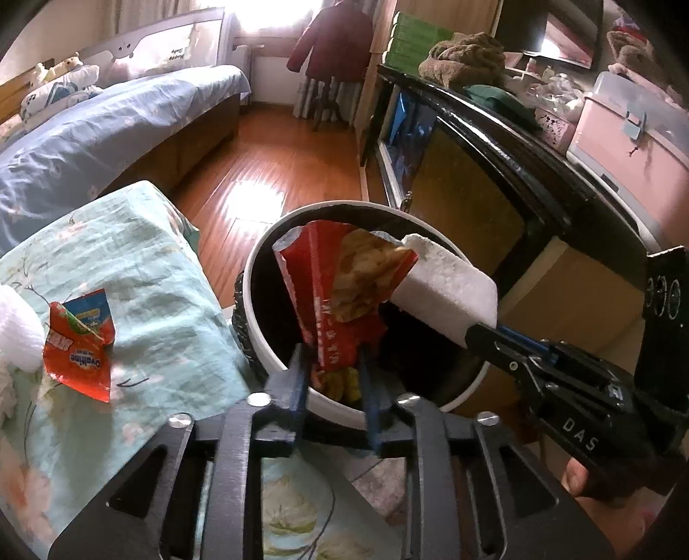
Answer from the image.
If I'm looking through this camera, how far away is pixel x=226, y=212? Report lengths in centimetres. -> 102.2 centimetres
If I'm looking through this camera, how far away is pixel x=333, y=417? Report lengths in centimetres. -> 13.6 centimetres
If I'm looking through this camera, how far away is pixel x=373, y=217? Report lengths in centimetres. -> 25.5 centimetres
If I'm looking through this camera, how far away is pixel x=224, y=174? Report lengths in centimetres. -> 119.8 centimetres
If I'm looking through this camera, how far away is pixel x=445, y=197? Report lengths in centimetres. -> 38.4 centimetres
